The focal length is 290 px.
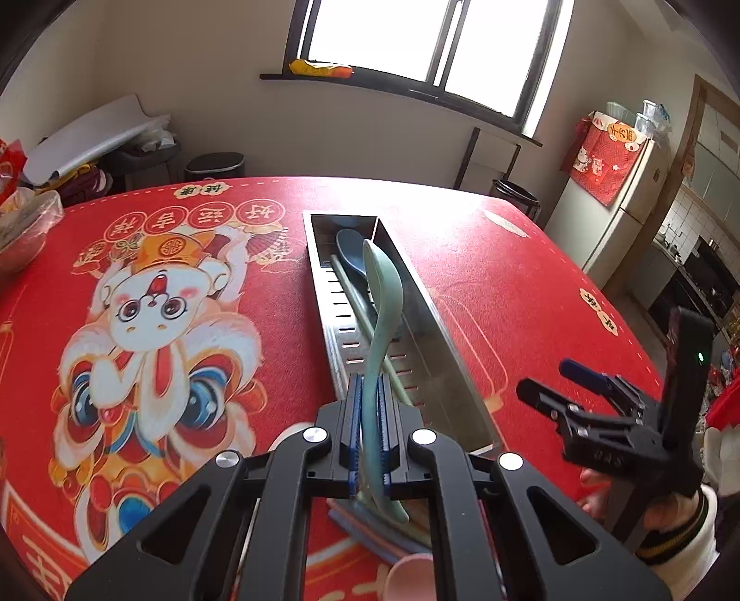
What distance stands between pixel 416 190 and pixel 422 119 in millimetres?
855

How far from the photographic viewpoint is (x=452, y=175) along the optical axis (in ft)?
4.455

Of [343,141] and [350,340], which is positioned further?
[343,141]

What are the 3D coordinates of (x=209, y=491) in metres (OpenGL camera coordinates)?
(-0.038, -0.044, -0.050)

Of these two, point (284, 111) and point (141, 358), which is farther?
point (284, 111)

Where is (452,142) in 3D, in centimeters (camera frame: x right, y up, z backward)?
(42.6, 82.9, -121.4)

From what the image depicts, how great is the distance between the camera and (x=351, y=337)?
0.245 m

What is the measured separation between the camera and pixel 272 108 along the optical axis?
0.879 m

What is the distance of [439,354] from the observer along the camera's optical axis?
0.724 ft

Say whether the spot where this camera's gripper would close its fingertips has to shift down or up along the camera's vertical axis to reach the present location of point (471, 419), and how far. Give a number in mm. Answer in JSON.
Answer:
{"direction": "down", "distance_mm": 43}

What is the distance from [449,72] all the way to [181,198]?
4.506 ft

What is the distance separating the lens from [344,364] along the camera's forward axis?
0.737 ft

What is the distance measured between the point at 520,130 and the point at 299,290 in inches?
70.74

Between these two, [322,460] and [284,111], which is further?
[284,111]

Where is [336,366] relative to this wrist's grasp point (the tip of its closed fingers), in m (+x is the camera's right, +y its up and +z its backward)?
(-0.019, -0.002, -0.045)

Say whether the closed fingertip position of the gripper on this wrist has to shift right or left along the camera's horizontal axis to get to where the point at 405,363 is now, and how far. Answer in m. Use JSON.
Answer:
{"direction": "right", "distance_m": 0.032}

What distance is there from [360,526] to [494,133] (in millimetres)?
1670

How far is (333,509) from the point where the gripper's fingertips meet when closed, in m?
0.091

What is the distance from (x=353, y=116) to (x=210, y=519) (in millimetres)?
1289

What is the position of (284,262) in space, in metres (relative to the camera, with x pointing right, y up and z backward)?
(-0.090, 0.050, -0.300)

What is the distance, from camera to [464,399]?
18.8 centimetres

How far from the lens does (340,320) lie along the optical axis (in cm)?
25.7

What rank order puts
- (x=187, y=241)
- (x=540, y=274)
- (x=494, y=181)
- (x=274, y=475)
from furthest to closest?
(x=494, y=181), (x=540, y=274), (x=187, y=241), (x=274, y=475)

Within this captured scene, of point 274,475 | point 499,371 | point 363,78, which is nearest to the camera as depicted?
point 274,475

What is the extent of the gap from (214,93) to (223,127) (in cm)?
16.0

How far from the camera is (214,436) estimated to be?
6.28 inches

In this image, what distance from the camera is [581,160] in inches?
48.57
